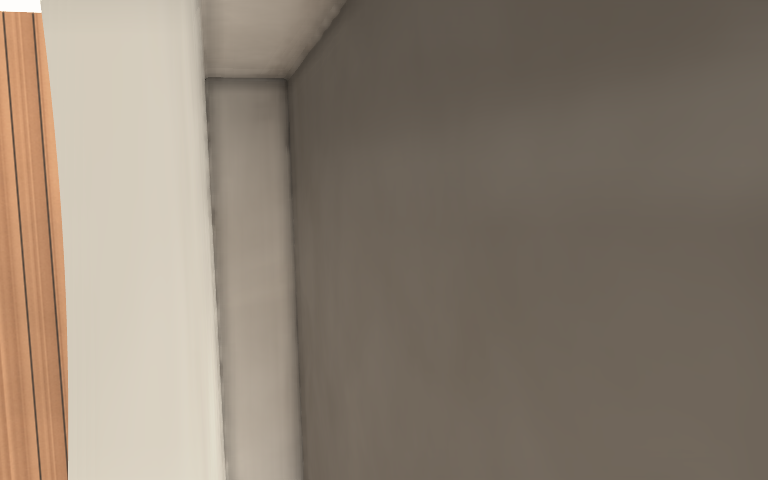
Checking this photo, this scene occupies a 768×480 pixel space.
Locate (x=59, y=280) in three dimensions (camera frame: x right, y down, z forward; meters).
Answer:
(-1.247, 0.156, 2.457)

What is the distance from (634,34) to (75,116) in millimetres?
322

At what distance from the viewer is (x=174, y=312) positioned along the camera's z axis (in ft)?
0.20

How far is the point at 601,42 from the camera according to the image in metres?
0.33

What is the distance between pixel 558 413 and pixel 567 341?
1.89 inches

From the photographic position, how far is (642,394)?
1.014ft

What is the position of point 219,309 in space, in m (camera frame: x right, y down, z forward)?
(-0.410, 0.173, 1.592)

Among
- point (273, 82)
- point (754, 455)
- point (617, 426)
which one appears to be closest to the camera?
point (754, 455)

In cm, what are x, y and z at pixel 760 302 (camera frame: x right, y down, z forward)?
(14.1, 2.3, 23.9)

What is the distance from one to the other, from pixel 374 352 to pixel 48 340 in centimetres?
208.0

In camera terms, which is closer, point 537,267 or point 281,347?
point 537,267

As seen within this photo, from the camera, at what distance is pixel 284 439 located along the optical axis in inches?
65.46

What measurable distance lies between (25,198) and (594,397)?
2.53 metres

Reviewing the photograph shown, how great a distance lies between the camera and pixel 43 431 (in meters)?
2.48

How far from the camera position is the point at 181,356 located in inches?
2.72

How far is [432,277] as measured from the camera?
1.971ft

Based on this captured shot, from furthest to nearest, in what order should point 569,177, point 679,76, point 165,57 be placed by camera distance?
point 569,177
point 679,76
point 165,57

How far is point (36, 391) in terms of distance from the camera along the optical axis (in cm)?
246.7

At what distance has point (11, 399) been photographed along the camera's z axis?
2447 mm

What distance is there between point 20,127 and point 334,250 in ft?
6.12

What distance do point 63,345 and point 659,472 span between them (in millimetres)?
2593

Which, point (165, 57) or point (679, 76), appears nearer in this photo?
point (165, 57)

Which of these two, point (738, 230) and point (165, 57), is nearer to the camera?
point (165, 57)
